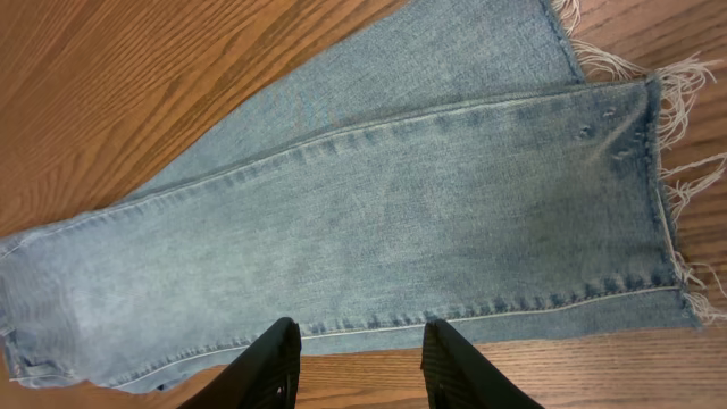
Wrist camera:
Which one is more distant from the lens: the point at <328, 364> or the point at <566, 94>? Answer: The point at <328, 364>
Tell me the distance between the camera and the point at <679, 178>. Answer: 0.165 m
Tell me which of the point at <115, 78> and the point at <527, 267> sits nearer to the lens. Answer: The point at <527, 267>
the point at <682, 132> further from lens than the point at <495, 231> Answer: No
